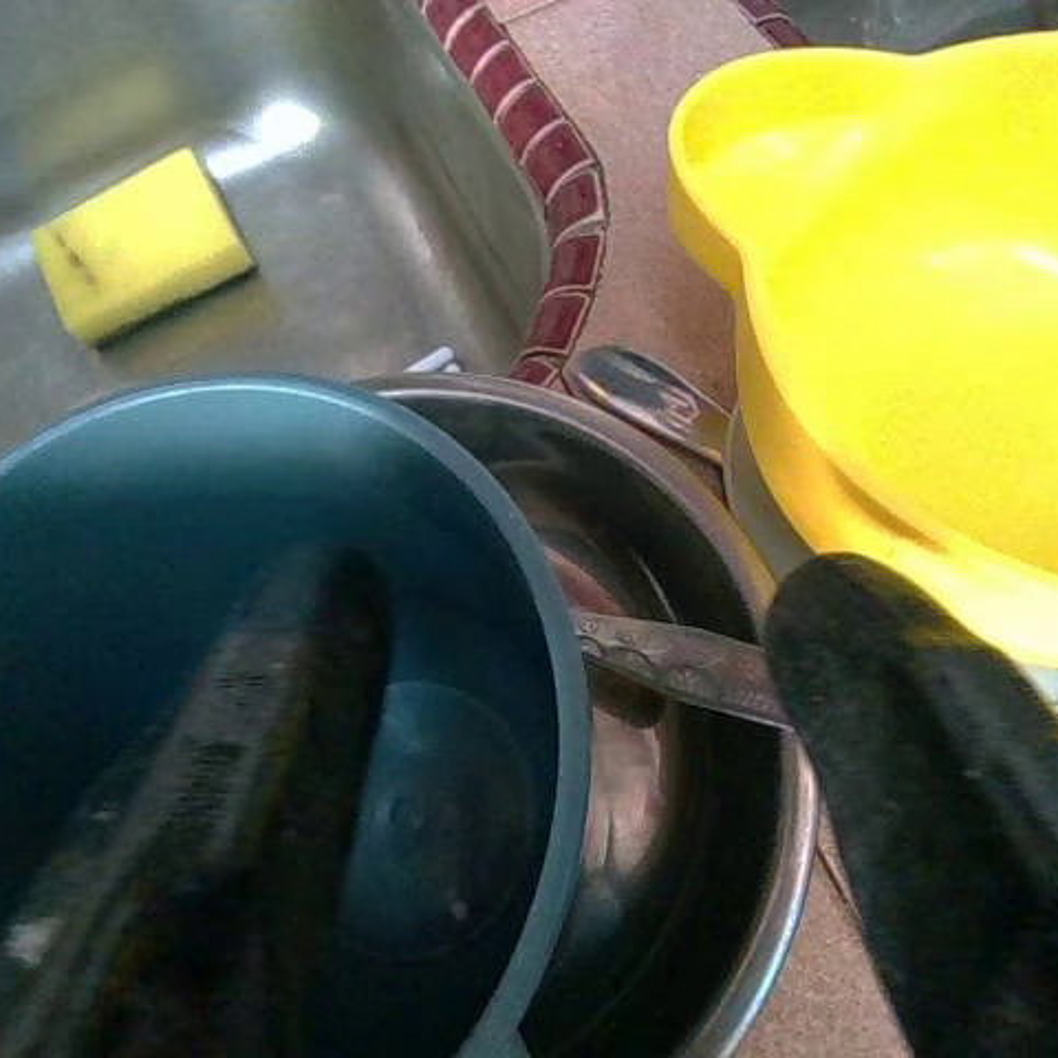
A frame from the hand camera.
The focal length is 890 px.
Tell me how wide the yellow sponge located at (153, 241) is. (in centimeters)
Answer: 9.2 centimeters
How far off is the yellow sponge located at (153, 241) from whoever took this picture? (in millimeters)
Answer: 432 millimeters
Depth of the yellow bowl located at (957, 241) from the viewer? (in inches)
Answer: 6.9 inches
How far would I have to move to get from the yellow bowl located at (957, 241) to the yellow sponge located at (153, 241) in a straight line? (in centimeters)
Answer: 37.8 centimeters
